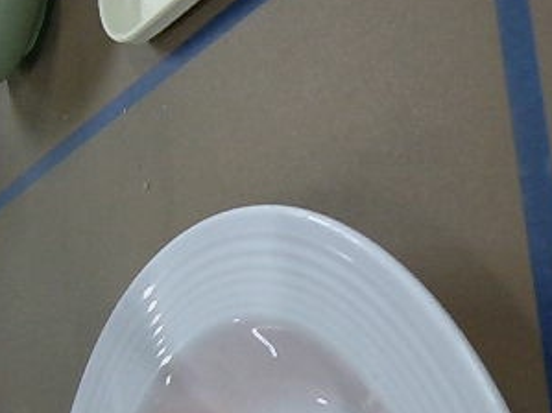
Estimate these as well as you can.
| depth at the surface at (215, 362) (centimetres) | 25.3 |
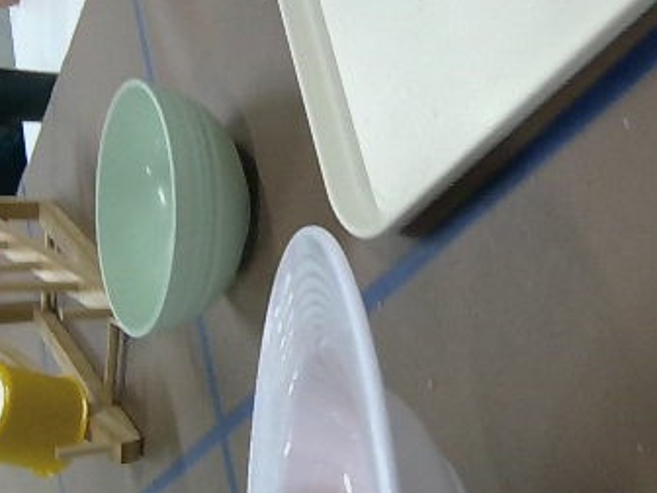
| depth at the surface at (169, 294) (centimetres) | 44.0 |
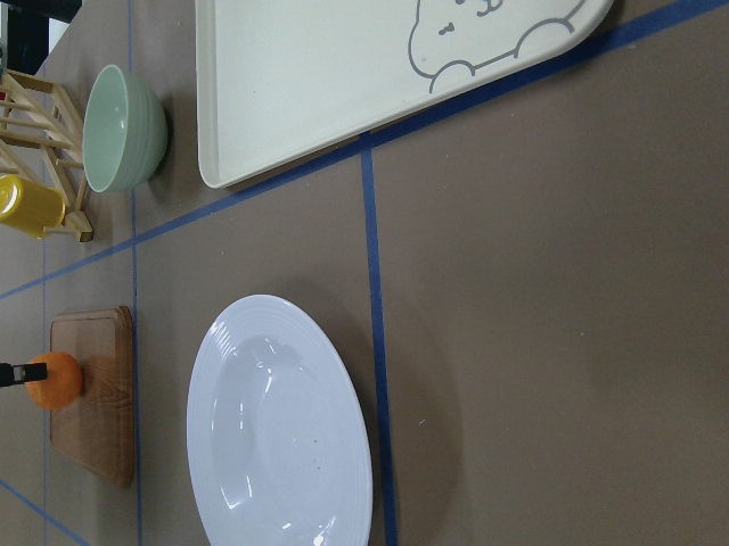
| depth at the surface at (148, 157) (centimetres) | 54.1 |
